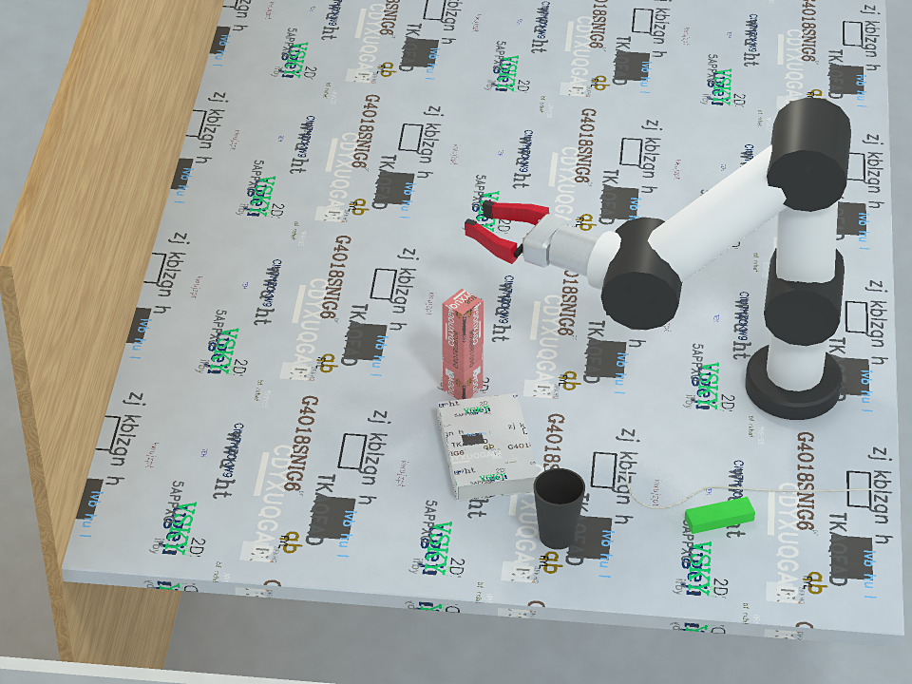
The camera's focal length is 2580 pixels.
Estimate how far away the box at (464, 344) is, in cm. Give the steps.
Physical span: about 5.9 cm
Opposite edges: (443, 344), (483, 344)
Apparent span = 483 - 443 = 40 px
Distance from the camera = focal length * physical span / apparent span = 2580 * 5.9 / 40 = 380.6 cm
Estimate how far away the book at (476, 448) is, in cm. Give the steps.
Physical span: about 12.3 cm
Opposite edges: (447, 455), (527, 437)
Apparent span = sqrt((527 - 447)^2 + (455 - 437)^2) = 82 px
Distance from the camera = focal length * physical span / apparent span = 2580 * 12.3 / 82 = 387.0 cm
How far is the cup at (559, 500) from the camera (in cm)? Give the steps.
Physical span: about 11.5 cm
Opposite edges: (559, 468), (559, 549)
Apparent span = 549 - 468 = 81 px
Distance from the camera = focal length * physical span / apparent span = 2580 * 11.5 / 81 = 366.3 cm
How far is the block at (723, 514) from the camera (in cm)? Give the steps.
Physical span: about 9.9 cm
Opposite edges: (687, 522), (753, 508)
Apparent span = sqrt((753 - 687)^2 + (522 - 508)^2) = 67 px
Distance from the camera = focal length * physical span / apparent span = 2580 * 9.9 / 67 = 381.2 cm
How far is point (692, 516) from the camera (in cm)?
368.6
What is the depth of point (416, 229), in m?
4.17
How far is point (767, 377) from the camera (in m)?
3.87
